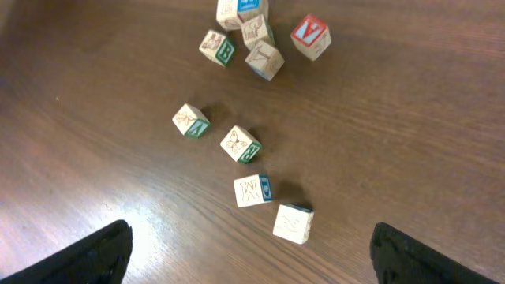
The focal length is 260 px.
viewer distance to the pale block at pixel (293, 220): 24.9 centimetres
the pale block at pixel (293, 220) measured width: 3.2 centimetres
